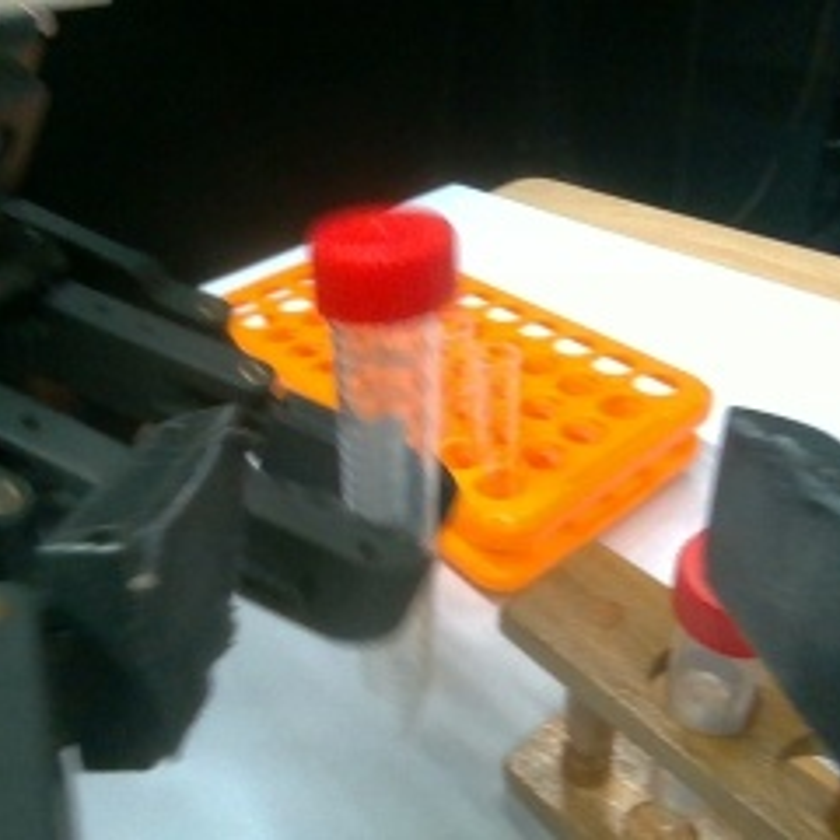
(1) Turned upside down by a half turn, would the image show the wooden stand at (589, 621) in its left half?
Solution: yes
(2) If the gripper is at the image centre, which way, left or right, must it move in the image to reach the orange rack at (610, 404)?
Solution: right
